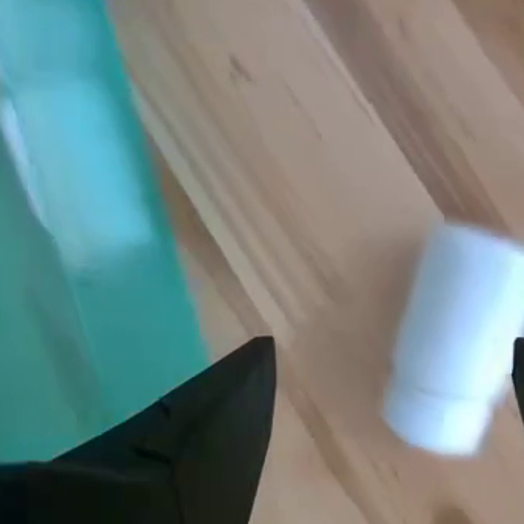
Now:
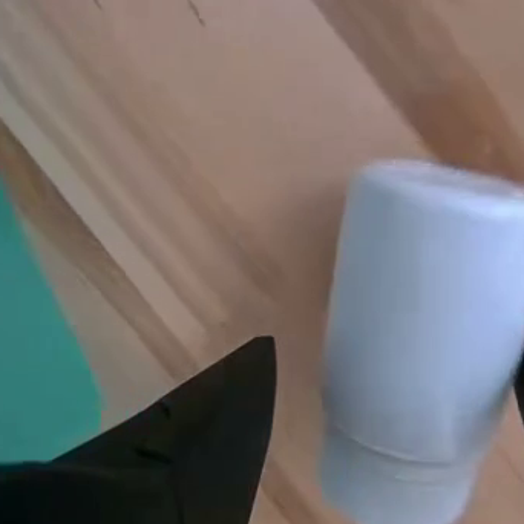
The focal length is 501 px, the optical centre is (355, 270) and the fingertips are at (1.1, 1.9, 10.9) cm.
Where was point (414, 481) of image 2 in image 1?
[446, 409]
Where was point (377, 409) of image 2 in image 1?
[431, 364]
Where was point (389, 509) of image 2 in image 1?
[426, 426]
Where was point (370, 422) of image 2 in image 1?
[423, 373]
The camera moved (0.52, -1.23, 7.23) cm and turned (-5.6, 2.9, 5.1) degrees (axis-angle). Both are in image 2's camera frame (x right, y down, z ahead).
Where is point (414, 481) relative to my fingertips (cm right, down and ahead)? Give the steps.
Match in image 1: (446, 409)
Lens distortion: small
Without the rotation = (446, 409) rotated by (5.6, -2.9, -5.1) degrees = (428, 349)
Disparity in y = 349 - 481 = -132 px
Pixels from centre = 349 - 270 = 79 px
Depth = (focal length × move down - pixels from centre × move ahead) / disparity = (501 × (-1.23) - 79 × 7.23) / (-132) = (-616.23 - 571.17) / (-132) = -1187.4 / (-132) = 9.0 cm
Right of the camera = (x - centre x) × depth / focal length = (414 - 355) × 9.0 / 501 = 1.1 cm
Down from the camera = (y - centre y) × depth / focal length = (481 - 270) × 9.0 / 501 = 3.8 cm
From the fingertips = (right, down, depth) - fingertips = (1.1, 3.8, 9.0) - (1.1, 1.9, 10.9) = (0.0, 1.9, -1.9) cm
Would the fingertips close on that exact spot? maybe
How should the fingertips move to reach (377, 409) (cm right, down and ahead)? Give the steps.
Match in image 1: (431, 364)
Lens distortion: small
Without the rotation = (431, 364) rotated by (5.6, -2.9, -5.1) degrees = (410, 308)
Disparity in y = 308 - 409 = -101 px
Pixels from centre = 308 - 270 = 38 px
Depth = (focal length × move down - pixels from centre × move ahead) / disparity = (501 × (-1.23) - 38 × 7.23) / (-101) = (-616.23 - 274.74) / (-101) = -890.97 / (-101) = 8.8 cm
Right of the camera = (x - centre x) × depth / focal length = (377 - 355) × 8.8 / 501 = 0.4 cm
Down from the camera = (y - centre y) × depth / focal length = (409 - 270) × 8.8 / 501 = 2.4 cm
From the fingertips = (right, down, depth) - fingertips = (0.4, 2.4, 8.8) - (1.1, 1.9, 10.9) = (-0.7, 0.5, -2.1) cm
Would the fingertips close on that exact spot? yes
